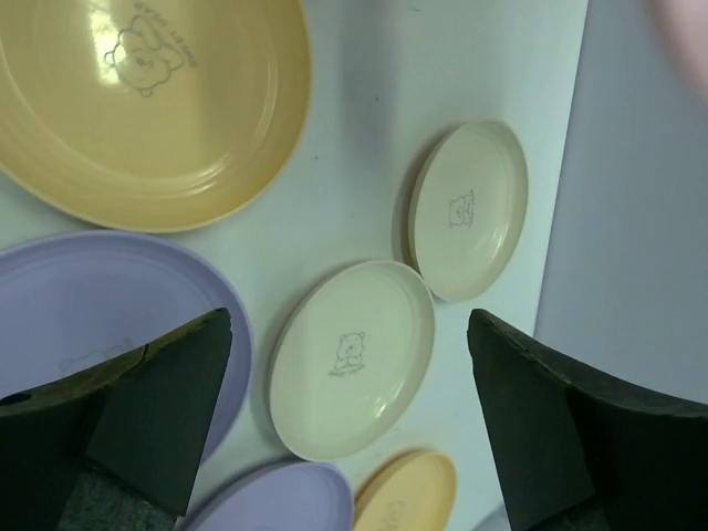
The lilac plate at (89,322) is how far from the camera? 26.4 cm
Tell me whether pixel (420,461) is closer to the camera than the cream plate at (354,361). no
depth from camera for the yellow plate at (144,100) 25.5 cm
what is distance of pixel (479,18) to the camera 42.6 cm
depth from camera for the countertop at (364,133) 36.9 cm
What depth would a depth sensor at the camera report for pixel (47,114)? 22.6 cm
Give an estimate of the distance between the countertop at (364,133) and the yellow plate at (144,100). 17.4 cm
Find the depth of pixel (449,107). 42.8 cm
